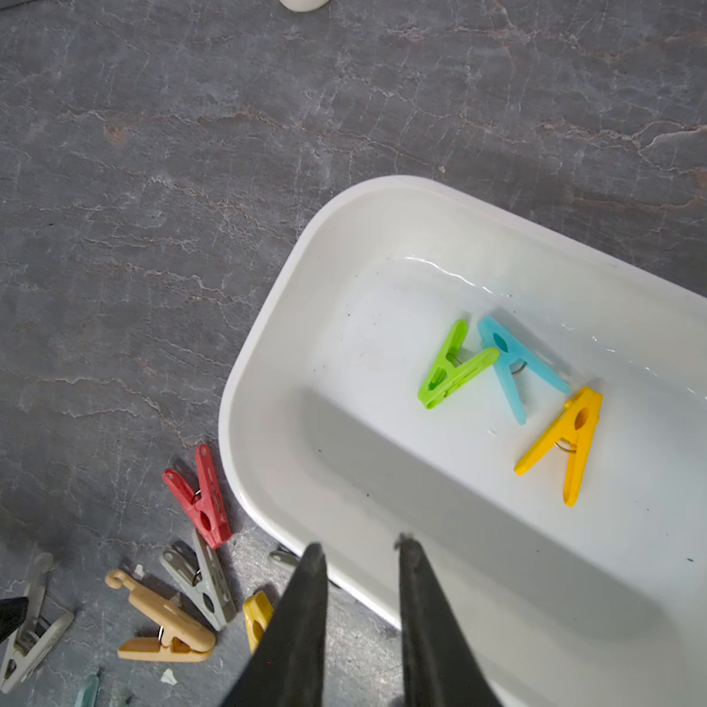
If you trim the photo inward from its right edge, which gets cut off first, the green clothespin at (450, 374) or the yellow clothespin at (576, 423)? the yellow clothespin
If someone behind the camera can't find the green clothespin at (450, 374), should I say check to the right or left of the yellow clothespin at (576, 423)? left
